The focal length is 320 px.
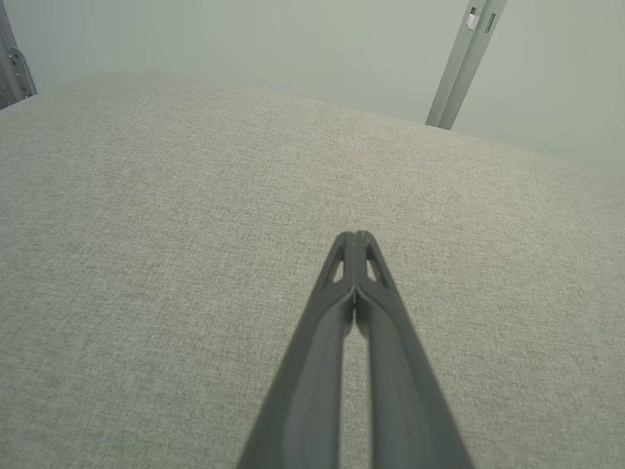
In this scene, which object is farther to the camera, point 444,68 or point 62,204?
point 444,68

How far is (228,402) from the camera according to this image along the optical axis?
14.7cm

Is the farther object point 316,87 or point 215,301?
point 316,87

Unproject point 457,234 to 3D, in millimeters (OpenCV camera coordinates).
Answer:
(111, 0, 235)

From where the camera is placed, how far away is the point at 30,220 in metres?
0.201

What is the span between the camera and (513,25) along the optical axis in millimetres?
545

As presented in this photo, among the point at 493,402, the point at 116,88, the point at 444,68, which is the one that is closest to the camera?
the point at 493,402

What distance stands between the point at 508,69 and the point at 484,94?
0.210 ft

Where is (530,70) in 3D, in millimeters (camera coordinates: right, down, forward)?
(447, -337, 595)

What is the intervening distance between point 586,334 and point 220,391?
0.218 meters

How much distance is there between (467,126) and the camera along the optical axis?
700mm

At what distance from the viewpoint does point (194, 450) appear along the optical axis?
0.135 metres

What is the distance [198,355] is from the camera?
0.158 m

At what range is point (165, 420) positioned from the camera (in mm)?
140

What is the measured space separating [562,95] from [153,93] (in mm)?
772

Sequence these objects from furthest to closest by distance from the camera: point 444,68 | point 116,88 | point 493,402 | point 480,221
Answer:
point 444,68, point 116,88, point 480,221, point 493,402

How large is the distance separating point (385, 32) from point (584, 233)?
21.27 inches

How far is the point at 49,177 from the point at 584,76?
87.5 cm

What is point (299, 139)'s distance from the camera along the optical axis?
0.312 meters

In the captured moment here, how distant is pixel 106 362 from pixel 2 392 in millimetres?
40

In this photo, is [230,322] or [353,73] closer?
[230,322]

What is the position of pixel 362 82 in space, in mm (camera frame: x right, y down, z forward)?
(112, -335, 688)

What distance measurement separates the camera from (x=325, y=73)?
2.237 feet
